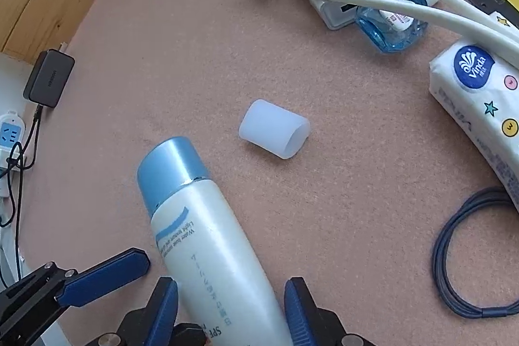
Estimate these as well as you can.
[request] If you cut the picture in two and binned the half without the light blue cap at pixel 173,173, which half, right or left, did you bin?
[1] right
[2] left
[reply] [1]
[request] Going straight to the light blue cap at pixel 173,173 from the small translucent white plastic cap at pixel 274,130, does the wrist move toward the image's right or left side?
[1] left
[2] right
[reply] [1]
